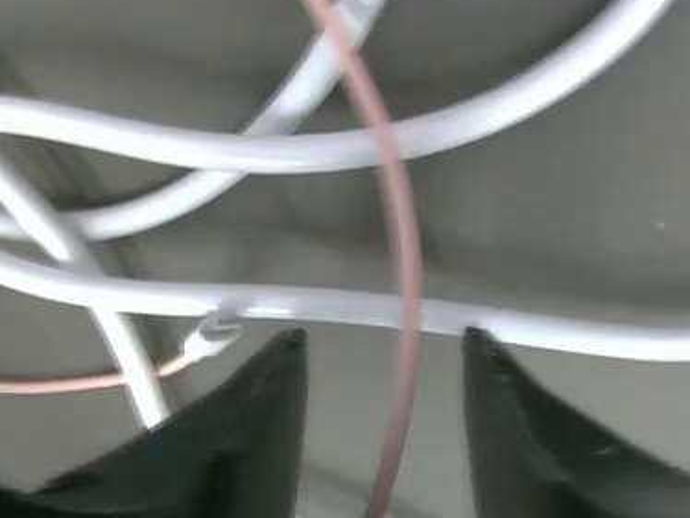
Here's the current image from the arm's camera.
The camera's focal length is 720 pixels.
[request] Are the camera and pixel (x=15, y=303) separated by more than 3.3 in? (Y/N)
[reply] Y.
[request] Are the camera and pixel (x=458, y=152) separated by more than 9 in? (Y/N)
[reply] N.
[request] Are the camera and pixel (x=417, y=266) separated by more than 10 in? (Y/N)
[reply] N.
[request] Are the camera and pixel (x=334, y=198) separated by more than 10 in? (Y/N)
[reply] N.
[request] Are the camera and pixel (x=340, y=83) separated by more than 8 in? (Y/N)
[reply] N.
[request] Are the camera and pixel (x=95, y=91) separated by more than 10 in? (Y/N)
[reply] N.
